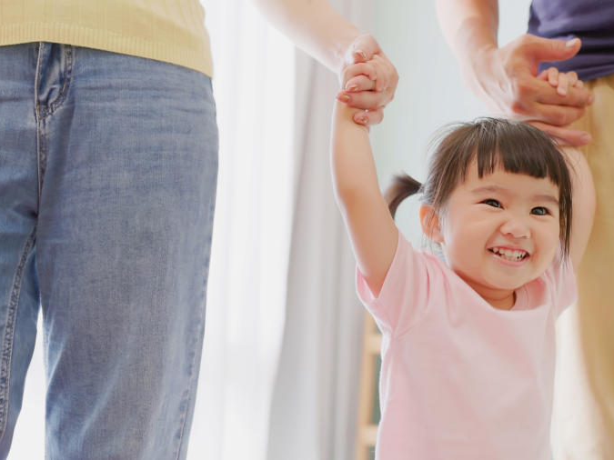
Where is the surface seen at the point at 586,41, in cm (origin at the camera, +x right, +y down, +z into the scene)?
(41, -28, 108)

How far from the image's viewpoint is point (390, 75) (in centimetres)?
101

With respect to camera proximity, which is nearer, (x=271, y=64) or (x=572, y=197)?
(x=572, y=197)

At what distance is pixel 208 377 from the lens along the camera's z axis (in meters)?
2.24

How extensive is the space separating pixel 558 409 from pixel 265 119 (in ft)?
5.06

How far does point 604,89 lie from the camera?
108cm

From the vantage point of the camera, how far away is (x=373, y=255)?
0.96 meters

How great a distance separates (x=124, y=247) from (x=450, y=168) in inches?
18.1

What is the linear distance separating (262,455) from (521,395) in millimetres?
1504

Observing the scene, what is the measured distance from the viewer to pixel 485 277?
3.28 ft

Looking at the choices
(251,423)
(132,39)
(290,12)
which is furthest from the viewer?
(251,423)

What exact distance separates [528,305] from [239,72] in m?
1.50

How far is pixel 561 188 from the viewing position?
1.04m

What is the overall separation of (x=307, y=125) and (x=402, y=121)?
46 centimetres

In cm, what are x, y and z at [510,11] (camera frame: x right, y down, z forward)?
(69, -75, 254)

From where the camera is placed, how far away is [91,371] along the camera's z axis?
0.86 meters

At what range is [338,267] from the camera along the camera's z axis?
2688mm

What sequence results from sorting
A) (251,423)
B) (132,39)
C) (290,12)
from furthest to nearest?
(251,423), (290,12), (132,39)

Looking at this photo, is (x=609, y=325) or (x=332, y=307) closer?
(x=609, y=325)

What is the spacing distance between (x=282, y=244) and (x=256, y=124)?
39 centimetres

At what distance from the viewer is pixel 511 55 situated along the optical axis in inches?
42.2

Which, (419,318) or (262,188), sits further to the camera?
(262,188)

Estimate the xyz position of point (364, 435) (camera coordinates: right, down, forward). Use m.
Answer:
(0.19, 0.70, 2.55)
